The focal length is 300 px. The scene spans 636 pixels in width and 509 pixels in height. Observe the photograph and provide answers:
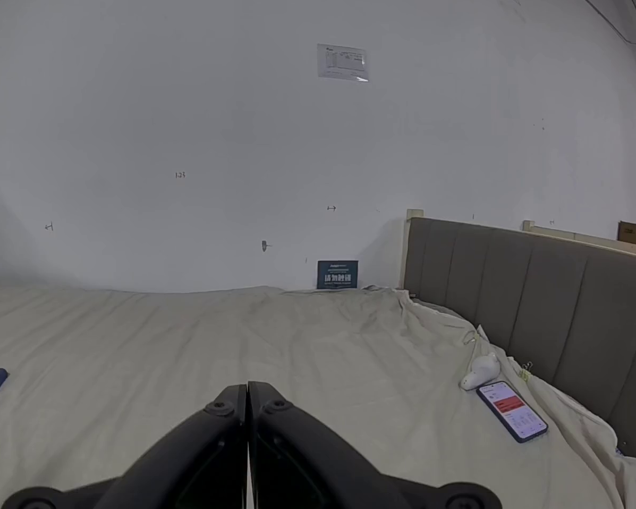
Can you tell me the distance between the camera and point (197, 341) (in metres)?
0.672

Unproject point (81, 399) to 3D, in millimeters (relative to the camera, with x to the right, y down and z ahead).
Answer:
(-398, 261, 372)

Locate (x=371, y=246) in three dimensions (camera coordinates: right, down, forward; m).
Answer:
(0.227, -0.033, 1.281)

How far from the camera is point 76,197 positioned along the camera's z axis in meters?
0.966

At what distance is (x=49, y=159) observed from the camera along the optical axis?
90.3cm

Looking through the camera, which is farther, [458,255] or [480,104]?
[480,104]

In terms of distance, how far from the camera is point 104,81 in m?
0.911

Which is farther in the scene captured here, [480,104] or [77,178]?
[480,104]

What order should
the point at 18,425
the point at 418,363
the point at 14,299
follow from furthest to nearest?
the point at 14,299 > the point at 418,363 > the point at 18,425

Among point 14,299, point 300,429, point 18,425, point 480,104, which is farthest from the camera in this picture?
point 480,104

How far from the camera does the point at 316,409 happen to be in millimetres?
476

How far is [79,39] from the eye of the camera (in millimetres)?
829

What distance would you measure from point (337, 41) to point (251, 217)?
86.1cm

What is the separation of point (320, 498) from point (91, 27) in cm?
165.9

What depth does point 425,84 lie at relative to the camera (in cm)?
122.2

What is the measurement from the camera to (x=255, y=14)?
100.7 centimetres

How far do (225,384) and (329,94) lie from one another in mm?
1120

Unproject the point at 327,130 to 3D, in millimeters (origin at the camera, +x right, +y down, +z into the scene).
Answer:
(51, -497, 1163)

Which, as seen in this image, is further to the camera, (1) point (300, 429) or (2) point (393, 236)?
(2) point (393, 236)

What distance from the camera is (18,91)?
2.573ft

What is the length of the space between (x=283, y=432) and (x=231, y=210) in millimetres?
1130

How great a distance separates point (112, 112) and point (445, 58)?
60.88 inches

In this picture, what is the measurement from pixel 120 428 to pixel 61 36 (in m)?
1.630
